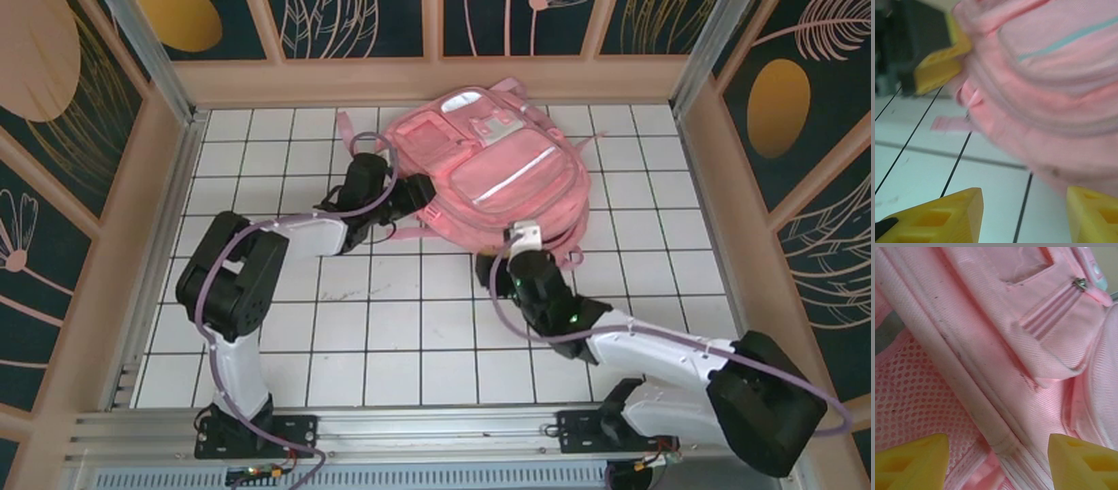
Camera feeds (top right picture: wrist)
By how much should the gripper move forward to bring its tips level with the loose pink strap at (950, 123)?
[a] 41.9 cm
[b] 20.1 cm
b
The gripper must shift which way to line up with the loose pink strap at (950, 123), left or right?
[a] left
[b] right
a
